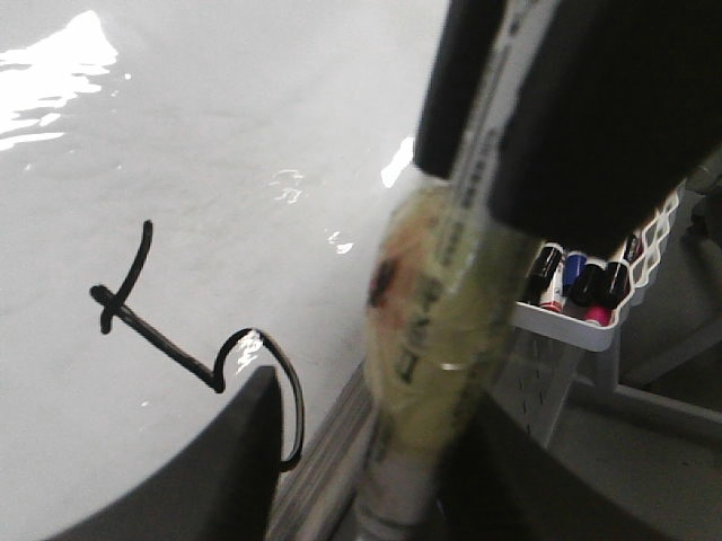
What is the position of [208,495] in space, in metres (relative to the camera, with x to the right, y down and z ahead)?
(-0.019, 0.030, 0.069)

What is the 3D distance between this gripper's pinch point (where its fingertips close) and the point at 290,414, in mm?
75

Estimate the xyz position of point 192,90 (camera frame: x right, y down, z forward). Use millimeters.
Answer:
(-63, -58, 207)

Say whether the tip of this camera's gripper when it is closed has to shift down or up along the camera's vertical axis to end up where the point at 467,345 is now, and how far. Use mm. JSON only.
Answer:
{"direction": "up", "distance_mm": 19}

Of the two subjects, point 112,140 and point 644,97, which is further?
point 112,140

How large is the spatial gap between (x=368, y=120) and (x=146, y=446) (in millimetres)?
153

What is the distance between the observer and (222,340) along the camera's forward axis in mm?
182

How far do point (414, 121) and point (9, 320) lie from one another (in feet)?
0.576

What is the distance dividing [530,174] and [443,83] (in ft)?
0.079

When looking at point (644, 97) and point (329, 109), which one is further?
point (329, 109)

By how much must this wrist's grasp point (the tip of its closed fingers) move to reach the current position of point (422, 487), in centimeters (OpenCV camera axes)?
(1.1, 0.7, -2.2)

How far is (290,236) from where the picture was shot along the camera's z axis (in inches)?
8.11

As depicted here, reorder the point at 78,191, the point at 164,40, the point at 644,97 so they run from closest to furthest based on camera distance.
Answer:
the point at 644,97 < the point at 78,191 < the point at 164,40

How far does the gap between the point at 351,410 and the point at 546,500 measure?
0.127 meters

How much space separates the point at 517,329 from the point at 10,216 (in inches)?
16.27

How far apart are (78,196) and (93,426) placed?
7.0 centimetres

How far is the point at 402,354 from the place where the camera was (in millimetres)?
88

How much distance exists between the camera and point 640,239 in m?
0.415

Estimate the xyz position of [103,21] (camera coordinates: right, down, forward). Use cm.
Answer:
(-9.2, -8.0, 20.0)

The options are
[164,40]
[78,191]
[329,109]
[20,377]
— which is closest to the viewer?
[20,377]

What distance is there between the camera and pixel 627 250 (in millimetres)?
401

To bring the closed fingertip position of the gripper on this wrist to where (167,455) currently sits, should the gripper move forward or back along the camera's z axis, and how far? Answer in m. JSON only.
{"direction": "forward", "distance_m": 0.047}

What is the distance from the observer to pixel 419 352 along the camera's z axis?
3.31 inches

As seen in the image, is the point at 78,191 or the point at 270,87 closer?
the point at 78,191

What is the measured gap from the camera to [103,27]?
199 millimetres

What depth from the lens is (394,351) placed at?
0.090 meters

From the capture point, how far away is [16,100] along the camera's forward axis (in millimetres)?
177
